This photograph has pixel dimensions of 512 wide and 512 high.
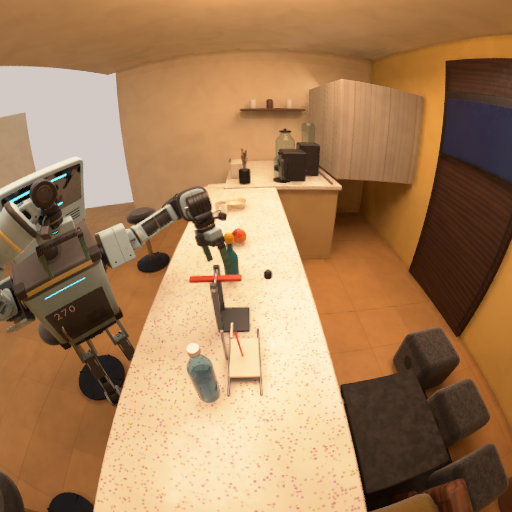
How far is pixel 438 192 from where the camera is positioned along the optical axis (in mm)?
1981

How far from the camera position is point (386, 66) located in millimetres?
2401

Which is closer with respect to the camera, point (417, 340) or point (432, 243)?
point (417, 340)

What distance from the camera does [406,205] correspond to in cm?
267.5

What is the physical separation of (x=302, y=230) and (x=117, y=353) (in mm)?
2242

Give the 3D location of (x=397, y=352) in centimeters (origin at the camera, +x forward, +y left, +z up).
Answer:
(156.7, -107.0, -73.0)

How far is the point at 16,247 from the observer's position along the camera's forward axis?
0.369 meters

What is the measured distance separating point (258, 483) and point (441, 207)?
2620 millimetres

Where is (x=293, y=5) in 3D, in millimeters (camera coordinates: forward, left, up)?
(1282, -310, 2071)

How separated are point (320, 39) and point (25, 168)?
5735mm

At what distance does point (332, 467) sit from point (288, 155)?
96.49 inches

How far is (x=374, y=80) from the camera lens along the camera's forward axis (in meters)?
2.819

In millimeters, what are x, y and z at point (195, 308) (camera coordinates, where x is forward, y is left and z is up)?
(1007, 255, -221)

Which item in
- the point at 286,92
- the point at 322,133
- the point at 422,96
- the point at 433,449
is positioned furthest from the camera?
the point at 286,92

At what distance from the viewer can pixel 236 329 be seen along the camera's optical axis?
89.4 cm

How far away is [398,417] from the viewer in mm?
922

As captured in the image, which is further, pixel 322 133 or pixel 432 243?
pixel 322 133

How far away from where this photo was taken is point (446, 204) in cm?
188.2

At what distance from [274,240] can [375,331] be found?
1295 mm

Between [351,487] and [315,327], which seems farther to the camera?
[315,327]

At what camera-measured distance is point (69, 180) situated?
0.566m

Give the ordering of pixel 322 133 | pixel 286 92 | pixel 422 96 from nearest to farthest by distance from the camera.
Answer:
pixel 422 96 < pixel 322 133 < pixel 286 92

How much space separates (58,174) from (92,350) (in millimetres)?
889
